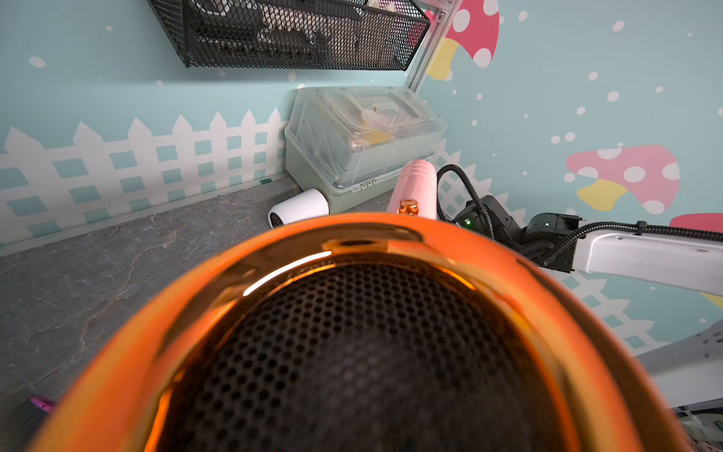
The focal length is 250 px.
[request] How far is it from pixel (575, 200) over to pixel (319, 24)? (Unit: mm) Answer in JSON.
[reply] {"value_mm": 682}
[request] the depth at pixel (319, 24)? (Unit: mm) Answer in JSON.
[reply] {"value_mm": 309}
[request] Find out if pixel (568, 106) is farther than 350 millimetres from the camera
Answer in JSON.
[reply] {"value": true}
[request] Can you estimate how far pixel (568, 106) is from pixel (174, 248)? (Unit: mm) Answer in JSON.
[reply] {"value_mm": 864}
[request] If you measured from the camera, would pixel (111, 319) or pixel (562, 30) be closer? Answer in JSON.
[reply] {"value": "pixel (111, 319)"}
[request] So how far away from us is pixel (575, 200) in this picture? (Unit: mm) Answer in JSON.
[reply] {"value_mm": 625}
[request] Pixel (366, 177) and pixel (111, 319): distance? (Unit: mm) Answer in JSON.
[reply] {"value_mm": 480}
